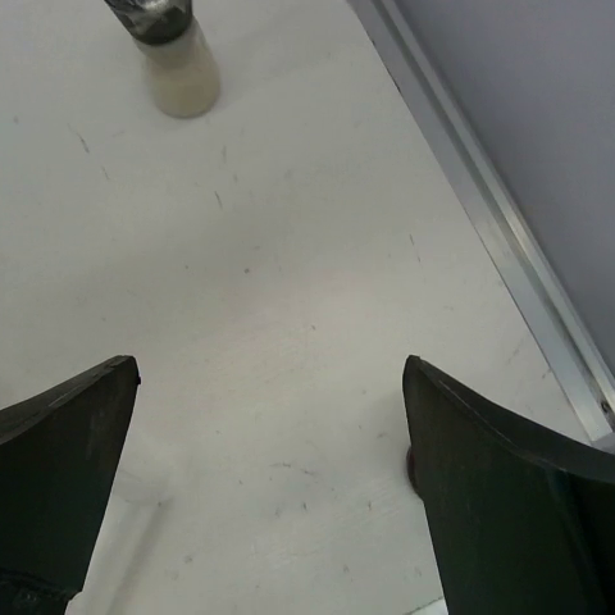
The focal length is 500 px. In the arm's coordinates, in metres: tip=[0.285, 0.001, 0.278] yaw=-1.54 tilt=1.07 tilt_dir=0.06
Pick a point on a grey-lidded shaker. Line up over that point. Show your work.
Grey-lidded shaker: at (172, 58)
Spot straight below the gripper: (300, 395)
Offset right in the picture ≈ -0.094 m
Offset up in the picture ≈ 0.249 m
Picture right, in the arm's axes = (cos(yaw), sin(yaw)) = (cos(-1.54), sin(-1.54)) = (0.031, -1.000)
Picture up, in the arm's axes = (-sin(yaw), cos(yaw)) = (1.000, 0.031)
Move = offset right × picture right + offset up × picture up = -0.094 × (0.031, -1.000) + 0.249 × (1.000, 0.031) = (0.246, 0.102) m
Target = tip + move = (0.285, 0.001) + (0.246, 0.102) = (0.531, 0.103) m
Distance to move = √(0.246² + 0.102²) = 0.266 m
Lined up before the move (within 0.02 m)? 0.266 ≥ 0.02, so no
